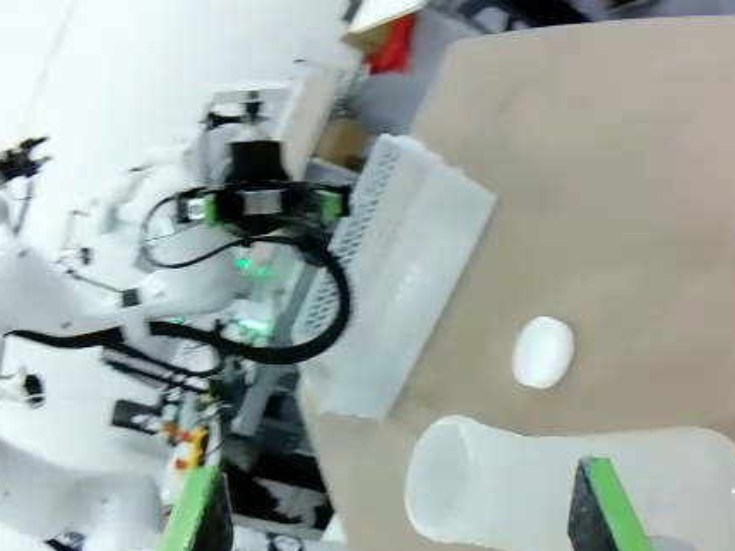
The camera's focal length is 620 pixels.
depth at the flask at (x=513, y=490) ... 20.6 cm
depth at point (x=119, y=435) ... 414.6 cm
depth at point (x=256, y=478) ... 269.8 cm
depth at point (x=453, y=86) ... 79.1 cm
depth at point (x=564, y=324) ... 43.7 cm
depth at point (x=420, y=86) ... 340.6 cm
